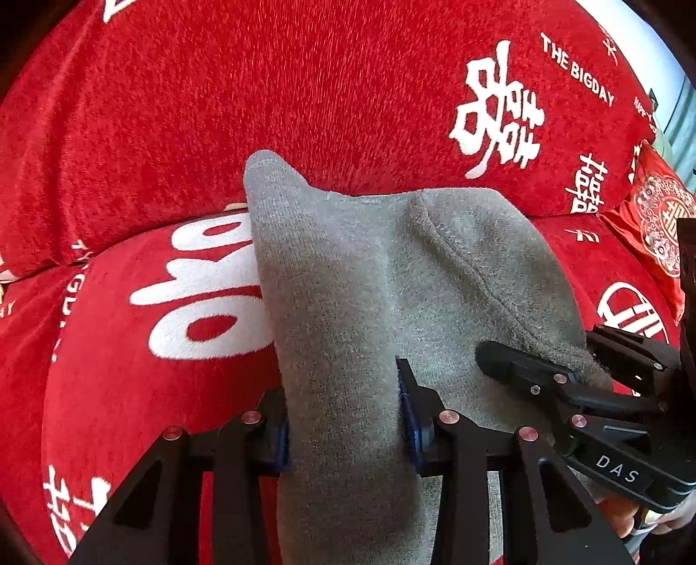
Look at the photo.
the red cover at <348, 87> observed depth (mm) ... 196
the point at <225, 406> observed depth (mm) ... 159
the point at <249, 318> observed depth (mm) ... 204
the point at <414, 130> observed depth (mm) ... 243
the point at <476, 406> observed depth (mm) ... 111
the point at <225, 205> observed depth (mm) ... 276
